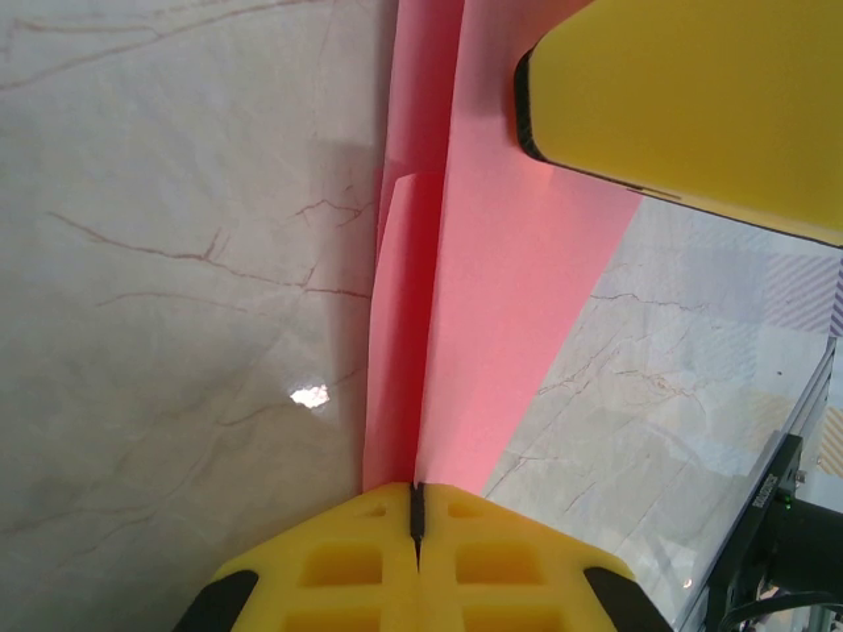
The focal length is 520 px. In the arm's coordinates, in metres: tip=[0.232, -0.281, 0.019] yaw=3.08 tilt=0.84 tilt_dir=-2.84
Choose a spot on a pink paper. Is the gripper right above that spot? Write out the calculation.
Pink paper: at (488, 303)
Spot straight below the gripper: (401, 504)
Gap right in the picture ≈ 0.022 m
Gap up in the picture ≈ 0.036 m
Picture right, in the arm's axes = (cos(yaw), sin(yaw)) = (cos(3.08), sin(3.08)) = (-0.998, 0.062)
Picture up, in the arm's axes = (-sin(yaw), cos(yaw)) = (-0.062, -0.998)
Move = gap right · picture right + gap up · picture up = 0.022 · (-0.998, 0.062) + 0.036 · (-0.062, -0.998) = (-0.024, -0.035) m
Goal = tip + move = (0.232, -0.281) + (-0.024, -0.035) = (0.208, -0.316) m
Length of the move = √((-0.024)² + (-0.035)²) = 0.042 m
Lined up (within 0.02 m)? 0.042 ≥ 0.02, so no
